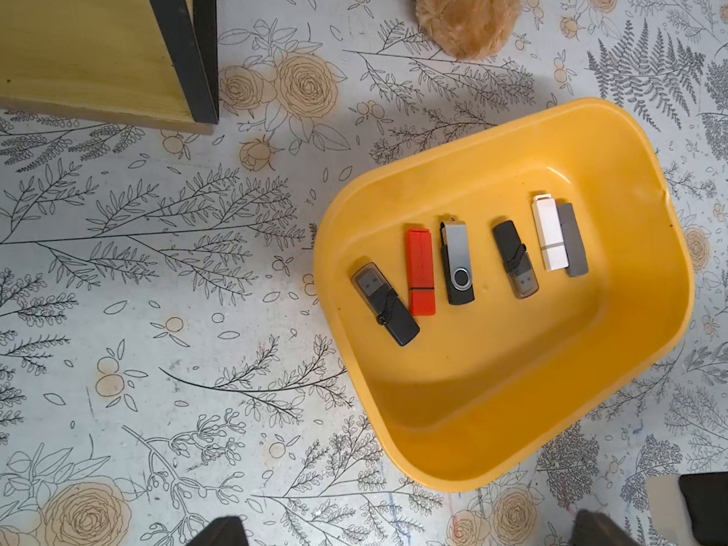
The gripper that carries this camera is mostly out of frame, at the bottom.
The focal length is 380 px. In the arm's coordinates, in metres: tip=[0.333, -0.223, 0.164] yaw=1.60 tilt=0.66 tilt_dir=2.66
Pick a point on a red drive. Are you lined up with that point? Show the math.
Red drive: at (420, 239)
Where the gripper would land if lowered vertically: (313, 422)
Offset right in the picture ≈ 0.067 m
Offset up in the picture ≈ 0.112 m
Picture right, in the arm's axes = (cos(yaw), sin(yaw)) = (cos(1.60), sin(1.60)) = (-0.029, 1.000)
Picture up, in the arm's axes = (-sin(yaw), cos(yaw)) = (-1.000, -0.029)
Move = offset right · picture right + offset up · picture up = 0.067 · (-0.029, 1.000) + 0.112 · (-1.000, -0.029) = (-0.114, 0.064) m
Goal = tip + move = (0.333, -0.223) + (-0.114, 0.064) = (0.219, -0.159) m
Length of the move = √((-0.114)² + 0.064²) = 0.131 m
Lined up (within 0.02 m)? 0.131 ≥ 0.02, so no
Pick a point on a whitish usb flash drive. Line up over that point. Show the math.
Whitish usb flash drive: at (544, 209)
Where the gripper would land if lowered vertically: (313, 422)
Offset right in the picture ≈ 0.171 m
Offset up in the picture ≈ 0.144 m
Picture right, in the arm's axes = (cos(yaw), sin(yaw)) = (cos(1.60), sin(1.60)) = (-0.029, 1.000)
Picture up, in the arm's axes = (-sin(yaw), cos(yaw)) = (-1.000, -0.029)
Move = offset right · picture right + offset up · picture up = 0.171 · (-0.029, 1.000) + 0.144 · (-1.000, -0.029) = (-0.149, 0.167) m
Goal = tip + move = (0.333, -0.223) + (-0.149, 0.167) = (0.184, -0.056) m
Length of the move = √((-0.149)² + 0.167²) = 0.224 m
Lined up before the move (within 0.02 m)? 0.224 ≥ 0.02, so no
